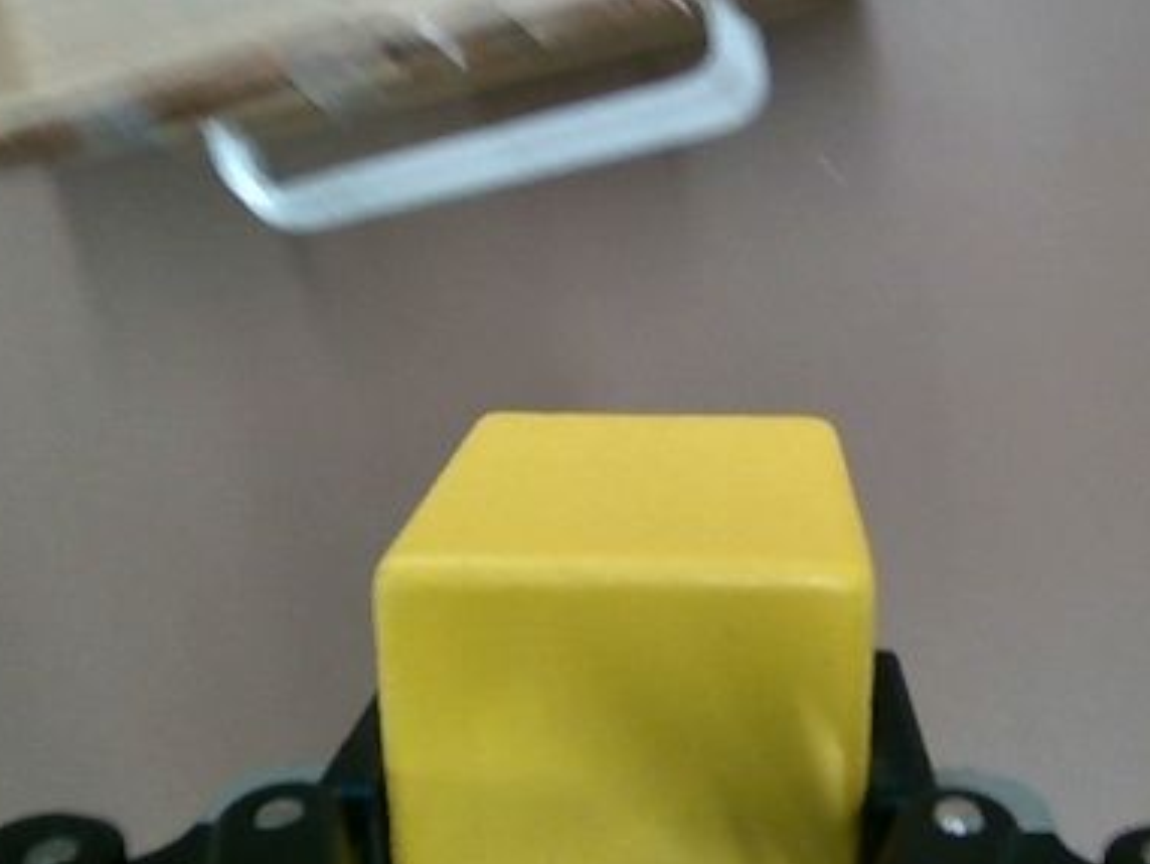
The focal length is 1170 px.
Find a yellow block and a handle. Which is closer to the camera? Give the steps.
Yellow block: pixel (623, 602), depth ≈ 11.4 cm
Handle: pixel (710, 101), depth ≈ 35.2 cm
Compare the depths: 11.4 < 35.2
Closer: yellow block
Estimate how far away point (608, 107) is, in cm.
35.4
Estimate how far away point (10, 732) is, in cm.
53.9
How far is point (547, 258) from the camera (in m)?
0.518
